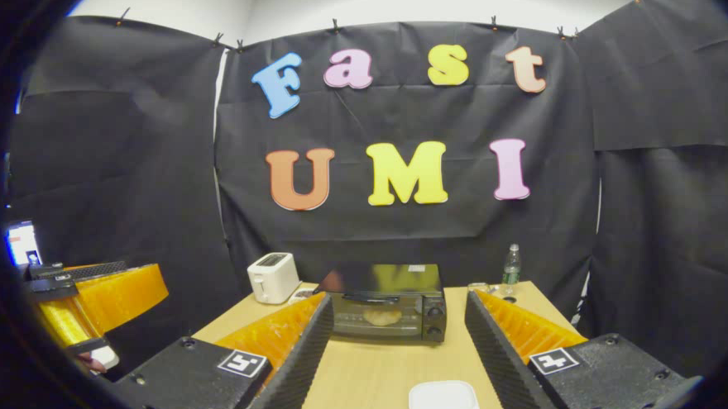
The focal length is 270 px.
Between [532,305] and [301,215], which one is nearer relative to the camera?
[532,305]

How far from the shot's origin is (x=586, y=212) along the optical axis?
955 millimetres

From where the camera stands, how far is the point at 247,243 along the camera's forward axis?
1149mm

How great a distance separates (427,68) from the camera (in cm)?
108.8

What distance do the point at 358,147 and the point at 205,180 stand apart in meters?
0.72

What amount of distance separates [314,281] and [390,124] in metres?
0.91

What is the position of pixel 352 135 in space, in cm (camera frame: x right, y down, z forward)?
(-5.5, -35.3, 115.9)

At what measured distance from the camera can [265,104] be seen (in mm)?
1080

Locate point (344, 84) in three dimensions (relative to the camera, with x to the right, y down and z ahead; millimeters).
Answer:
(-104, -627, 1116)

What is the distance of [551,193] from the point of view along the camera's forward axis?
1012mm

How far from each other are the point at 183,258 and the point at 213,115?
73.6 centimetres

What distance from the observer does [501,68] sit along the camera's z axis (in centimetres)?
101.6

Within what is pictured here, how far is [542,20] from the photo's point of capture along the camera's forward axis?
3.011 ft

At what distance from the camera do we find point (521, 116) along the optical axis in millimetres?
1027

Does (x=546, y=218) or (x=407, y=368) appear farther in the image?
(x=546, y=218)

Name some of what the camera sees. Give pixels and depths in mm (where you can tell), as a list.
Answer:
- bottle (511, 268): 848 mm
- tabletop (369, 378): 515 mm
- plate (443, 401)
- toaster (272, 278): 870 mm
- closed oven (385, 313): 656 mm

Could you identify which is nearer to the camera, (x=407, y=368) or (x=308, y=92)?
(x=407, y=368)

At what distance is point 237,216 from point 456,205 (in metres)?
1.00
